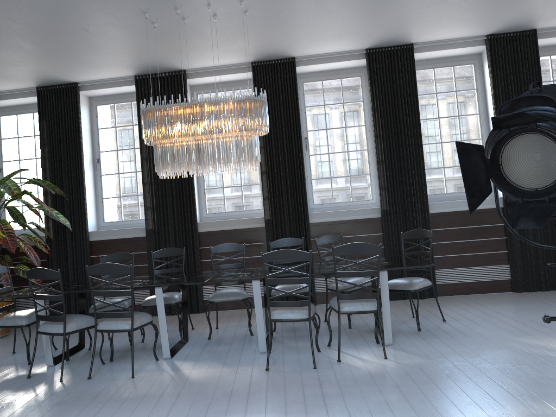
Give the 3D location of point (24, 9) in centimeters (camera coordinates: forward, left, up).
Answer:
(443, 233, 165)

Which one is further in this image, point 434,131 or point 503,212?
point 434,131

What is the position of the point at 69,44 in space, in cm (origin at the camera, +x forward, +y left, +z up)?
(536, 233, 161)

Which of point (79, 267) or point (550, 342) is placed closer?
point (550, 342)

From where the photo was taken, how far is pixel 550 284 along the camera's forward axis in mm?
6005

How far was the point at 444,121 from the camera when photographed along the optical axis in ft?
21.8

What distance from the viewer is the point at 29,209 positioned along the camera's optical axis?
245 inches

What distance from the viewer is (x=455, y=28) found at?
5867 mm

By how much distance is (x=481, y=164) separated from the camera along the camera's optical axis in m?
1.39

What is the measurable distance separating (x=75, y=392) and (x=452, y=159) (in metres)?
5.29

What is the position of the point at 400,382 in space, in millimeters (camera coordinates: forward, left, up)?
(3345, -855, -1344)

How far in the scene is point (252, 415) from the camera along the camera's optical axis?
301 centimetres

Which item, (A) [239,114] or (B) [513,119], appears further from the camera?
(A) [239,114]

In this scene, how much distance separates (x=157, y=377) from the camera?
3911 millimetres

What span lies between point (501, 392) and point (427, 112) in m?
4.38

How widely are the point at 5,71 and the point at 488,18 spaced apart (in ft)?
19.5

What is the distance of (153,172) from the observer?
21.6ft

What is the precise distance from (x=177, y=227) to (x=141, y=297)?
3.60 feet

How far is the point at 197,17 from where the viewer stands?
16.1ft

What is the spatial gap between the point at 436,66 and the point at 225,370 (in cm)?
493

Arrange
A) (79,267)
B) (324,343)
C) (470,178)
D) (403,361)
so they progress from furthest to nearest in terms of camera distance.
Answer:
(79,267) > (324,343) > (403,361) > (470,178)

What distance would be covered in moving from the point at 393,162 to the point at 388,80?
108 centimetres

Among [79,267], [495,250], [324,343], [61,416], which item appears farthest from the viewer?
[79,267]
